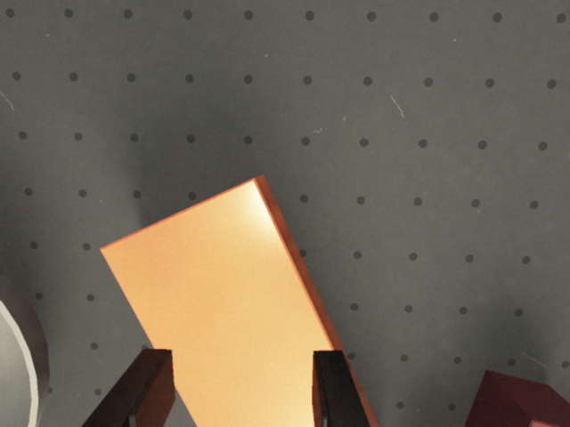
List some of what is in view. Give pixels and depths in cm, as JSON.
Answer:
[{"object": "box", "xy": [230, 309], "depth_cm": 12.9}]

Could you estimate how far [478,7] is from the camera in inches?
5.60

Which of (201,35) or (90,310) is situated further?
(90,310)

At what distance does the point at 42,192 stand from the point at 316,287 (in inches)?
5.79

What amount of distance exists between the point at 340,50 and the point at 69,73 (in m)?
0.13

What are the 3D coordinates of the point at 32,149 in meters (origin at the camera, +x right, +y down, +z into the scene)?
(-0.125, -0.032, 0.158)

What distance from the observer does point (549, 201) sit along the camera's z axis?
0.506 feet

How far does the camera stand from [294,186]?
157mm

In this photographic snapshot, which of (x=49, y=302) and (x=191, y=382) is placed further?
(x=49, y=302)

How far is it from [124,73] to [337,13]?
103 millimetres

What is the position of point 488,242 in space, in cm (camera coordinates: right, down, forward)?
(10.1, 1.4, 15.8)

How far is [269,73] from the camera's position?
5.88 inches

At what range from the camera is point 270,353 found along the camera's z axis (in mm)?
132

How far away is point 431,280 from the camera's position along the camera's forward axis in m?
0.16

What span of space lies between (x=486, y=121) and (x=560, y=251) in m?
0.07

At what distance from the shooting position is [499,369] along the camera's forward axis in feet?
0.55

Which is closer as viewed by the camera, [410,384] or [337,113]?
[337,113]

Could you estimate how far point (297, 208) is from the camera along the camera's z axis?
0.521 ft
